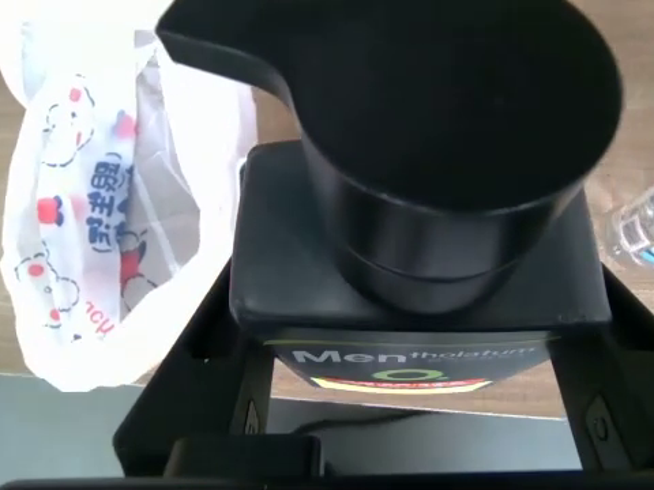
**quick q: the bag at (79,233) under 30 inches from the cam? Answer yes or no.**
Yes.

**camera to the spot at pixel (322,313) distance pls
I need it in inches. Reply in plain English.**
Estimated at 2.9 inches.

**What's the distance from my viewpoint to the spot at pixel (495,342)? I need it in inches. Reply in plain English.**
Roughly 3.1 inches.

